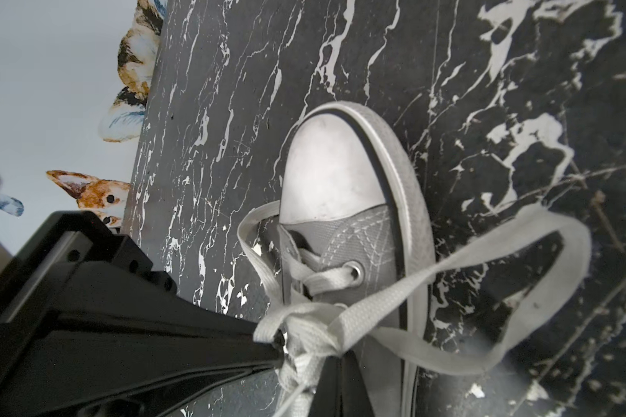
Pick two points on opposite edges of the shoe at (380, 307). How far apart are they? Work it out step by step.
Physical span ≈ 19.1 cm
Opposite edges: (238, 231), (491, 367)
Apparent span = √((491 − 238)² + (367 − 231)²) = 287 px
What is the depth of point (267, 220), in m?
0.21
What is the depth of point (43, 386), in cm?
7.7
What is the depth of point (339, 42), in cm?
17.2
